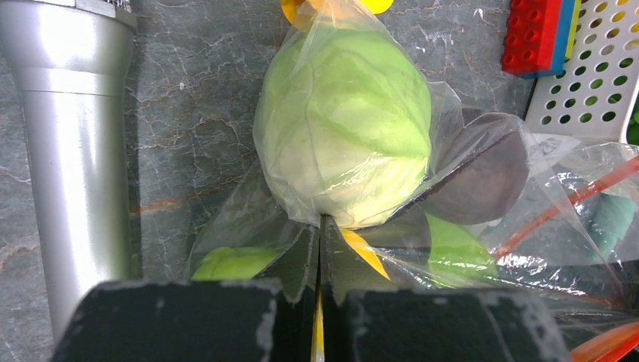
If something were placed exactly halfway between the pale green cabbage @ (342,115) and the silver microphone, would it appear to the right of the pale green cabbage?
No

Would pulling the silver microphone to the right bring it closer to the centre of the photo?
Yes

